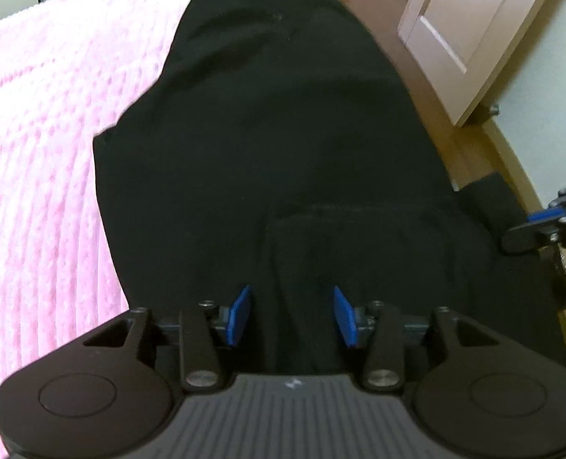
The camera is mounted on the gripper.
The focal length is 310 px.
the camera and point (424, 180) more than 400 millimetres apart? nope
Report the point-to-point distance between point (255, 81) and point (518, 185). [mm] 1345 millimetres
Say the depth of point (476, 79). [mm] 1000 millimetres
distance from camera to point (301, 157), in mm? 206 millimetres
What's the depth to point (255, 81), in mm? 233 millimetres
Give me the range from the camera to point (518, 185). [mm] 1056 millimetres
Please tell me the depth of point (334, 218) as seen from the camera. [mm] 186 millimetres
